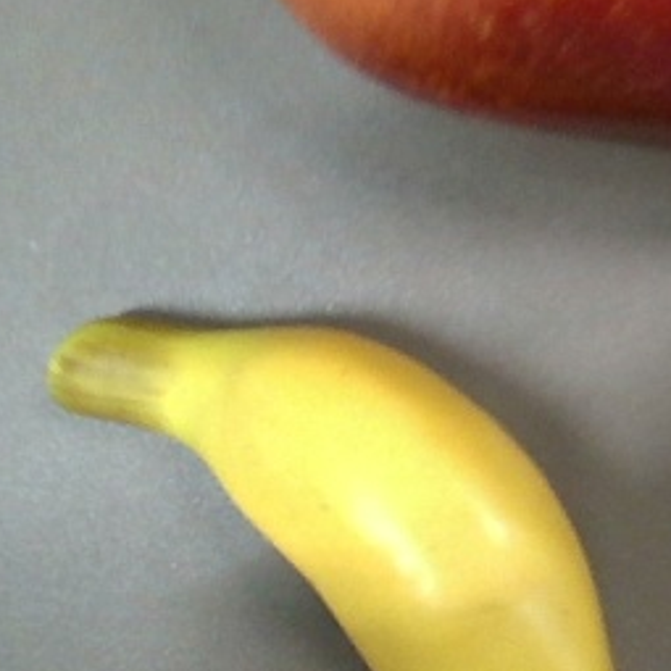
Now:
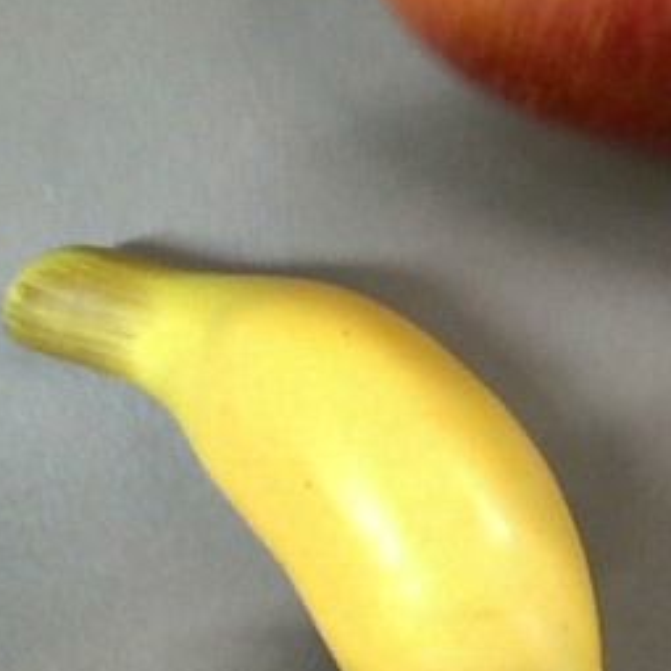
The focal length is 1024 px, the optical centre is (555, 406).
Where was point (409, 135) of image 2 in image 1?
[353, 145]
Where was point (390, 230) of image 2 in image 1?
[348, 236]
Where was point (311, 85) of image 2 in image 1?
[256, 112]
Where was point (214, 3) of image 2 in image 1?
[157, 49]
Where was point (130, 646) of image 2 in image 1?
[165, 654]
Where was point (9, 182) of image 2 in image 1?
out of view
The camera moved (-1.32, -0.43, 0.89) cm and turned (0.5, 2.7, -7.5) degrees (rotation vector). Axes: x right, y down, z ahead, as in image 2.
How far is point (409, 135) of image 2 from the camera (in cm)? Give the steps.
Match in image 1: (353, 145)
Lens distortion: small
Corrected for the turn = (353, 145) rotated by (-0.5, -2.7, 7.5) degrees = (339, 125)
Parallax in x = 339 − 409 = -70 px
Pixels from centre = 339 − 555 = -216 px
Depth = (focal length × move right − pixels from centre × move ahead) / parallax = (1024 × (-1.32) − (-216) × 0.89) / (-70) = (-1351.68 − (-192.24)) / (-70) = -1159.44 / (-70) = 16.6 cm
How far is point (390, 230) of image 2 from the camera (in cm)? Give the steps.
Match in image 1: (348, 236)
Lens distortion: small
Corrected for the turn = (348, 236) rotated by (-0.5, -2.7, 7.5) degrees = (321, 215)
Parallax in x = 321 − 390 = -69 px
Pixels from centre = 321 − 555 = -234 px
Depth = (focal length × move right − pixels from centre × move ahead) / parallax = (1024 × (-1.32) − (-234) × 0.89) / (-69) = (-1351.68 − (-208.26)) / (-69) = -1143.42 / (-69) = 16.6 cm
